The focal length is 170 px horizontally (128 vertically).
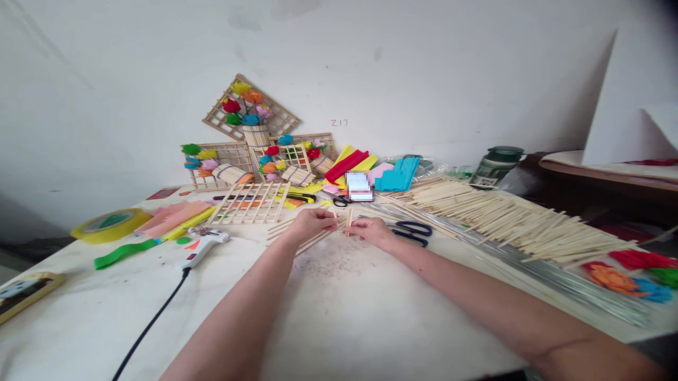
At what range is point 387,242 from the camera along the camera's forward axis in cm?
29.4

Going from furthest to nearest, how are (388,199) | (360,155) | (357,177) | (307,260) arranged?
(360,155), (357,177), (388,199), (307,260)

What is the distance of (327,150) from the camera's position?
2.163 ft

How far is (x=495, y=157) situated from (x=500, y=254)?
14.74 inches

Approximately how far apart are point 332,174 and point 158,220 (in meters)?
0.51

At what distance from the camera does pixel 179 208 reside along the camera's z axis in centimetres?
48.7

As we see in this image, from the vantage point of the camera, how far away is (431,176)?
22.82 inches

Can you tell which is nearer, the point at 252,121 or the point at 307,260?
the point at 307,260

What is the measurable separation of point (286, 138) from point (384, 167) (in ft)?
1.25

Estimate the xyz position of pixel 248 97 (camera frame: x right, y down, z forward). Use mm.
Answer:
(-241, -343, 469)

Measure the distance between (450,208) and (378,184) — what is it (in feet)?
0.73

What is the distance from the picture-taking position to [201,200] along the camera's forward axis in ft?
1.78

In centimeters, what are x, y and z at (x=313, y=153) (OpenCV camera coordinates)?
(-6.8, -16.4, 58.2)

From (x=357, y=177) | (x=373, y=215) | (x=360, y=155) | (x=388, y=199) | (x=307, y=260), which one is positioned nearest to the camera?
(x=307, y=260)

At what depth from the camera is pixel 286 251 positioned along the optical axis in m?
0.26

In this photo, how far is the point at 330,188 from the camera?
554mm

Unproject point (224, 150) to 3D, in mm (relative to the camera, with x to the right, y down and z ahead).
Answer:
(-399, -187, 608)

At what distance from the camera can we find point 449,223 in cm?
40.0

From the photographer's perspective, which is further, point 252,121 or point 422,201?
point 252,121

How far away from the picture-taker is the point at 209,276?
307mm

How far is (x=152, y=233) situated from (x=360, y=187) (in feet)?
1.88

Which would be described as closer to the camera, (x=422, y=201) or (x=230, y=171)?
(x=422, y=201)

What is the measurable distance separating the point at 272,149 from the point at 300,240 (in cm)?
38.6
